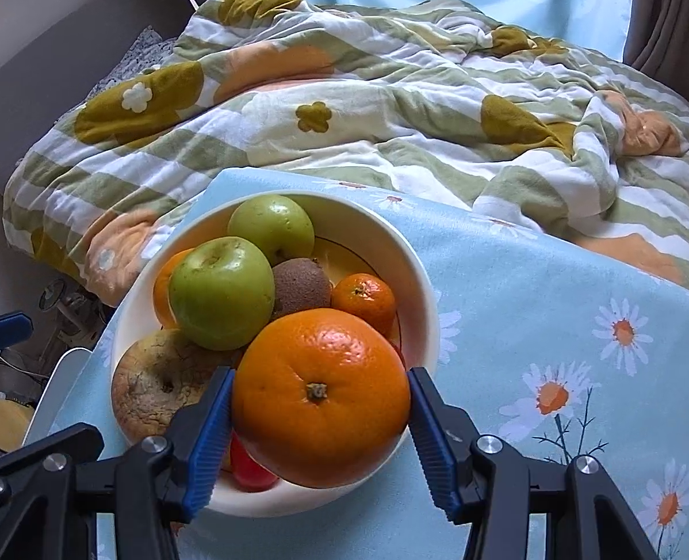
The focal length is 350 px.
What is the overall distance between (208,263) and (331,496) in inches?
4.67

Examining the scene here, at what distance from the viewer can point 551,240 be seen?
0.760 ft

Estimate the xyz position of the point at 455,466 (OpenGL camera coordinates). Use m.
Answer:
(0.027, -0.044, -0.072)

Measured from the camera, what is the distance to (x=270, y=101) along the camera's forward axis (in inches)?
23.66

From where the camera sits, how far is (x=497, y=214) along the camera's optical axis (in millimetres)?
381

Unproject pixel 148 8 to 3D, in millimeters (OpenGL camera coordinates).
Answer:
(-723, 1052, -892)

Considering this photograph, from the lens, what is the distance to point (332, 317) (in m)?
0.112

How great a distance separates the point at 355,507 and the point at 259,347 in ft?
0.393

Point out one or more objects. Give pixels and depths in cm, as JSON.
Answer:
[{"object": "kiwi", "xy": [301, 288], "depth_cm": 18.0}, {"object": "big orange", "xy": [321, 397], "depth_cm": 9.2}, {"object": "cream bowl", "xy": [414, 265], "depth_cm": 19.0}]

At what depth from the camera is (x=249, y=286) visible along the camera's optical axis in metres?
0.147

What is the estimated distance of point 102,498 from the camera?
56 mm

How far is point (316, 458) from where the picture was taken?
0.288ft

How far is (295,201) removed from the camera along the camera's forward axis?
0.754ft

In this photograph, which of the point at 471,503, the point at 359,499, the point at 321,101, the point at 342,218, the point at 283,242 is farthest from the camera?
the point at 321,101

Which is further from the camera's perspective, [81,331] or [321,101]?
[81,331]

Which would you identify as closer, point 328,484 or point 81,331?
point 328,484

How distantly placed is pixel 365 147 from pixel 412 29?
0.453 metres

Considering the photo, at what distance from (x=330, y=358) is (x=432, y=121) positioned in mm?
571
